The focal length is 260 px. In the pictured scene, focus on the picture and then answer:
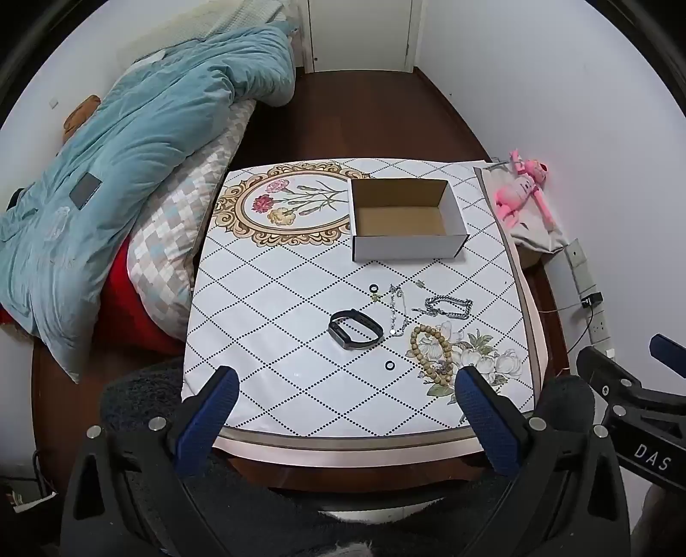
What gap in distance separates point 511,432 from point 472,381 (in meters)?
0.03

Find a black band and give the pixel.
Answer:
(355, 328)

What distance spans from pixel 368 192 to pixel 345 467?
1.429 feet

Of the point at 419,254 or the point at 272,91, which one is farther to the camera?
the point at 272,91

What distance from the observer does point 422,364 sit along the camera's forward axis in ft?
1.16

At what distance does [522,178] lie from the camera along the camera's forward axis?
0.72 metres

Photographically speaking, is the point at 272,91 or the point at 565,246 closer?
the point at 565,246

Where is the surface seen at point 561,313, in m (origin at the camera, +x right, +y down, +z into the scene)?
(0.784, 0.081, 0.719)

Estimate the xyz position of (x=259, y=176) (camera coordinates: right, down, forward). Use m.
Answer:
(-0.182, -0.242, 0.502)

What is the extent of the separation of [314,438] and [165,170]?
1.871ft

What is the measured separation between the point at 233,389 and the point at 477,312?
38.3 centimetres

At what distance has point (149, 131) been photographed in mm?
361

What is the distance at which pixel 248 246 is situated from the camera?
43.4 centimetres

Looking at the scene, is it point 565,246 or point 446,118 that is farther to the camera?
point 446,118

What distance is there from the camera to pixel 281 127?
125.6 cm

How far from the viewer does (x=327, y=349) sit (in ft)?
1.20

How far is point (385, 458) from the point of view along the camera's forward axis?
303 mm

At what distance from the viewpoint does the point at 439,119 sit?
4.272ft
